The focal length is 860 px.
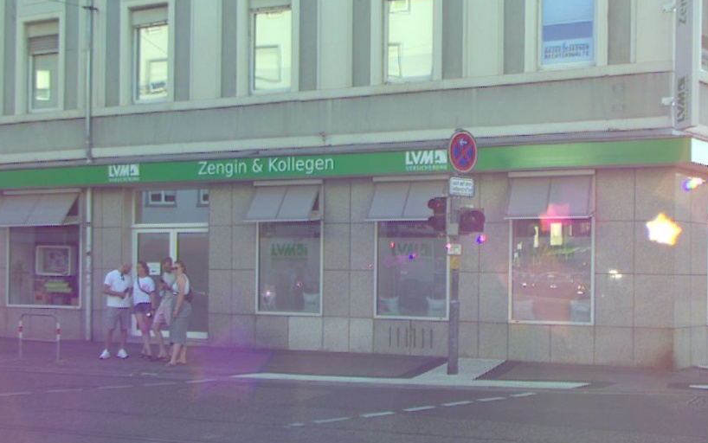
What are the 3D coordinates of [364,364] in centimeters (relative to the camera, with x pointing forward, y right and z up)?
(1432, 18, -232)

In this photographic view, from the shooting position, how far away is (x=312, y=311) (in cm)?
1663

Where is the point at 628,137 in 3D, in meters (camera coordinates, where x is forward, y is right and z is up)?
(14.25, 4.47, 1.31)

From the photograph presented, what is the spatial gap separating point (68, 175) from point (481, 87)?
355 inches

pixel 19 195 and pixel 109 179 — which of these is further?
pixel 19 195

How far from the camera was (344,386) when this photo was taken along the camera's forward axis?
38.9ft

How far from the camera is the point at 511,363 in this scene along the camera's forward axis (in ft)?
47.8

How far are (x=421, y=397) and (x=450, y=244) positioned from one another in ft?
11.2

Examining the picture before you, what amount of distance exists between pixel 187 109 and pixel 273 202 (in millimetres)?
2979

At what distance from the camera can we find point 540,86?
15.3 metres

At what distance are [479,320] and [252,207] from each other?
4832mm

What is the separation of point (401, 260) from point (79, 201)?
749 centimetres

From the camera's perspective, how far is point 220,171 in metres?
17.0

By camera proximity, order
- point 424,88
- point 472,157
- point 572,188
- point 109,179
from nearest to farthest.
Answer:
point 472,157 → point 572,188 → point 424,88 → point 109,179

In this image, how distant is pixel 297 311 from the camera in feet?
54.9

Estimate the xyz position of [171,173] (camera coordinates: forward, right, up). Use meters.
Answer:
(17.45, -3.72, 0.94)

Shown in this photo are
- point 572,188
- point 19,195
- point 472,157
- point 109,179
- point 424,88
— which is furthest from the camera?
point 19,195

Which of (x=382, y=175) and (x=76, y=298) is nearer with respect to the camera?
(x=382, y=175)

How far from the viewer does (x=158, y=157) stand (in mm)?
18076

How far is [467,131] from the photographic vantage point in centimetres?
1354

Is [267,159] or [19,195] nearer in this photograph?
[267,159]

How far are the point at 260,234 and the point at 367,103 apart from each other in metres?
3.28

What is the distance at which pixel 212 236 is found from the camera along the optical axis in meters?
17.5
